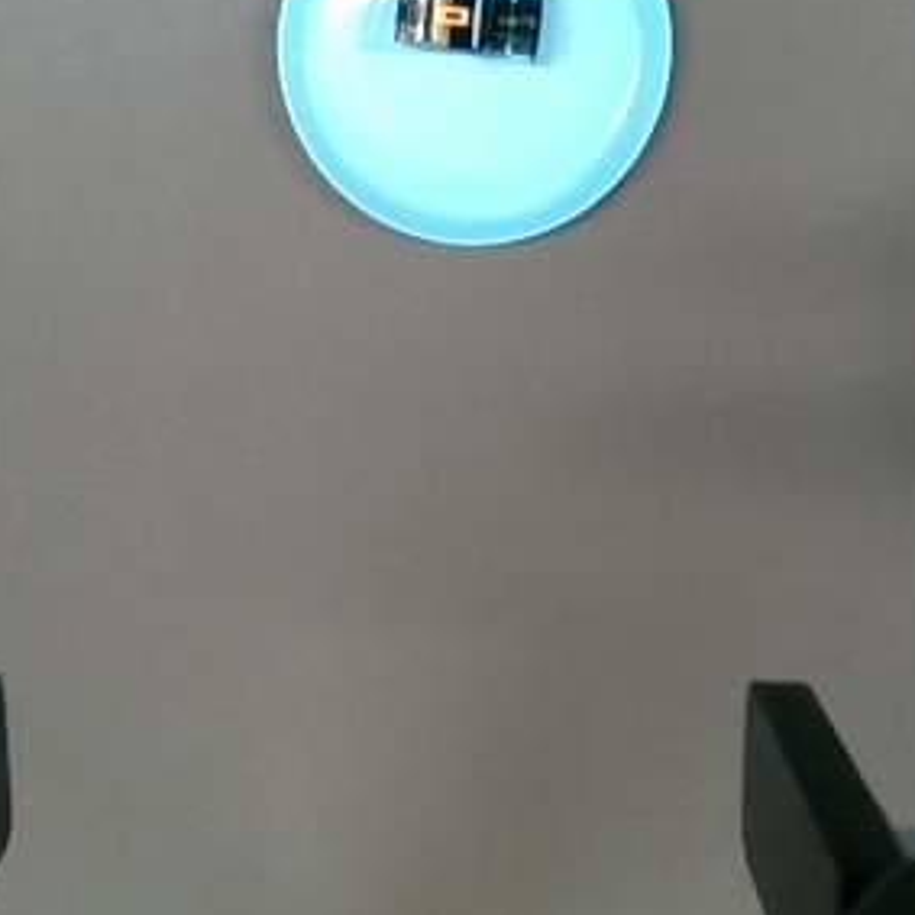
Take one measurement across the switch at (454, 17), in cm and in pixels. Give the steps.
Actual size ≈ 6.6 cm
Edge pixels: (396, 11), (537, 26)
Size in pixels = sqrt((537 - 396)^2 + (26 - 11)^2) = 142 px
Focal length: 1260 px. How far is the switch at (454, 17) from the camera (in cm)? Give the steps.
Depth = focal length * actual size / size in pixels = 1260 * 6.6 / 142 = 58.6 cm
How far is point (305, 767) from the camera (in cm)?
67.7
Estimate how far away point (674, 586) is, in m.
0.65
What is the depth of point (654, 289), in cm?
62.6
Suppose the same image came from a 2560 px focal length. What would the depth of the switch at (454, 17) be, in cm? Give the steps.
Depth = focal length * actual size / size in pixels = 2560 * 6.6 / 142 = 119.0 cm
